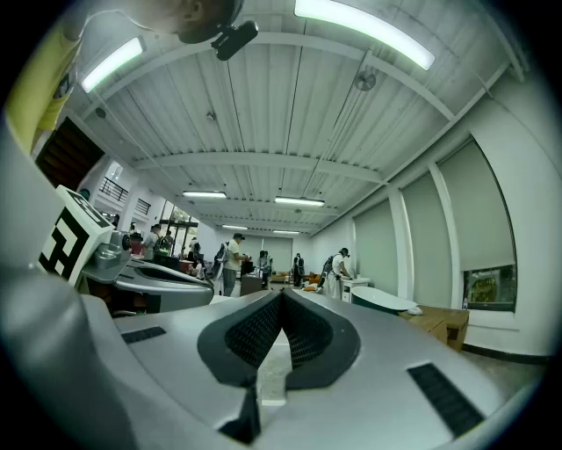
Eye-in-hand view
From where this photo was taken, how far away is point 367,209? Give it in metres.
Answer:
3.11 m
Give the 3D distance separating point 363,205 and point 362,289. Give it in metres.
Answer:
2.05 m
How far off is point 165,278 from point 368,143? Give it in metres.
Answer:
2.55 m
Report the depth value at point 344,118. Give it in metres.
Answer:
1.37 m
What is the depth value of point 165,278? Give it in metres.
Answer:
0.13 m
Guess how far point 368,143 is from the lens. Give it in metres.
Answer:
1.69 m
Find which of point 363,205 and point 362,289 lies farther from the camera.
Answer:
Point 363,205
the depth at point 314,168? Give it in metres.
Answer:
2.12 m
